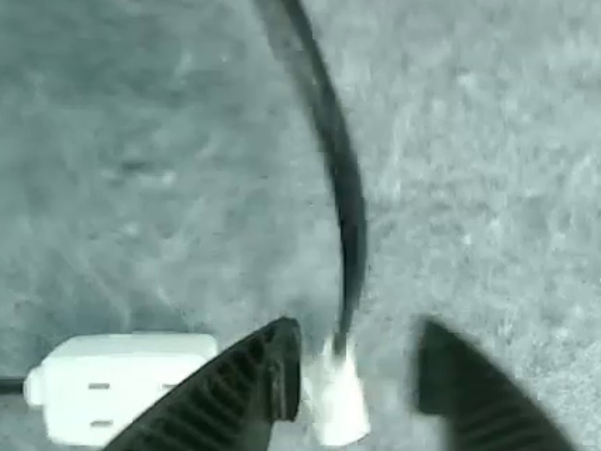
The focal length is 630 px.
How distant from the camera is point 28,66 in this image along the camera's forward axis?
19.1cm

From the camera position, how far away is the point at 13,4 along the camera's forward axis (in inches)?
7.40

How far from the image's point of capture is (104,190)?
196 millimetres

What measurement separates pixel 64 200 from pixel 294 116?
74 millimetres

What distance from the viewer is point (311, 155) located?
0.614 feet

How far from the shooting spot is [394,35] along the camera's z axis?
178 mm

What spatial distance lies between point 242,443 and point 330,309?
0.10 meters

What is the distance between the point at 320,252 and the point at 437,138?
4.9cm

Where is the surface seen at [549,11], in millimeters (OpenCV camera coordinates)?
(69, -59, 172)

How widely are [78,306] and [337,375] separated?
83 mm

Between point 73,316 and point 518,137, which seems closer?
point 518,137

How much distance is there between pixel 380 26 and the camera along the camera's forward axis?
0.583ft

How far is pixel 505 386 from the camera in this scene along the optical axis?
10.4 centimetres

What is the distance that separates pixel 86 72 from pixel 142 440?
12.7cm

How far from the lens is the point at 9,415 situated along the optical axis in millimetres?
215

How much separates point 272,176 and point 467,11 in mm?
73

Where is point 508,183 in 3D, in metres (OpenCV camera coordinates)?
(0.061, -0.012, 0.182)

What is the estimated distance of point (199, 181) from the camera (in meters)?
0.19

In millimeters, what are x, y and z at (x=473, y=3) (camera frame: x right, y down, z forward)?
(48, -62, 174)

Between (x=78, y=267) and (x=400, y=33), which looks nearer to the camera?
(x=400, y=33)
